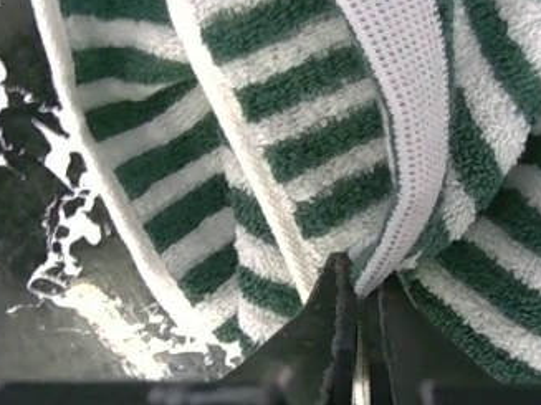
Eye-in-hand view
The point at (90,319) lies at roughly 22.1 centimeters from the camera.
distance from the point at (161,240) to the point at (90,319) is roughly 6.5 centimeters
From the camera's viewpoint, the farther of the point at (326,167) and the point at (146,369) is the point at (146,369).
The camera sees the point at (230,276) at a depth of 17.3 centimeters.
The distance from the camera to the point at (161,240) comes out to 17.0 centimeters.
